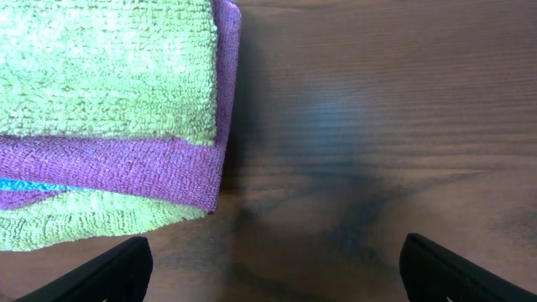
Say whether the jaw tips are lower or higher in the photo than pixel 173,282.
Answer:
higher
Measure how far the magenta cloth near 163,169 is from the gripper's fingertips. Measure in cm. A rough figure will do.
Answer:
7
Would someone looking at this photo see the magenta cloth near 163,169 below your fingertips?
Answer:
no
